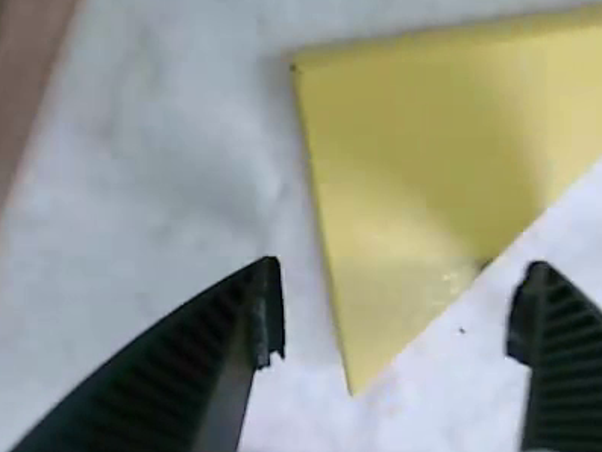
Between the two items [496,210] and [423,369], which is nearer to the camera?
[496,210]

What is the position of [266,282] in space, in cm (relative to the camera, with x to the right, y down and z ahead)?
(-0.6, 1.0, 11.6)

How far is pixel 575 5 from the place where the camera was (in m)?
0.105

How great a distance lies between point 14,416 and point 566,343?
0.387ft

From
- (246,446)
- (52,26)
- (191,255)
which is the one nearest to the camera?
(52,26)

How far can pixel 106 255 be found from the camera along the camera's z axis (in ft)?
0.438

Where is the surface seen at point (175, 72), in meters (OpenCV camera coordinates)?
(-0.021, -0.026, 0.114)

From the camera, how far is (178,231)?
0.130 metres

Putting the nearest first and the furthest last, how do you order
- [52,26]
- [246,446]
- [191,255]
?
1. [52,26]
2. [191,255]
3. [246,446]

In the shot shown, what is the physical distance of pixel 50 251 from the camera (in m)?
0.134

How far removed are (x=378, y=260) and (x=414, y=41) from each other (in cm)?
4.1

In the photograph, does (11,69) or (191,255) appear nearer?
(11,69)

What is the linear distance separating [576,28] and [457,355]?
2.73 inches

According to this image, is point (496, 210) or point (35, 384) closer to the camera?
point (496, 210)

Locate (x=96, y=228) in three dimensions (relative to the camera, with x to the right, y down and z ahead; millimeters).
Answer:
(-39, 0, 130)

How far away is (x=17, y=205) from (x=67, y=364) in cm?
3.8

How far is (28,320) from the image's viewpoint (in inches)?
5.60

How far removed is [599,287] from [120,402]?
9.0 centimetres

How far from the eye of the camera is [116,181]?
0.125 meters

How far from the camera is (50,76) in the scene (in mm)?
112

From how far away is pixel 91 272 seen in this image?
136 millimetres

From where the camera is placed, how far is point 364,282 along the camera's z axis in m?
0.129
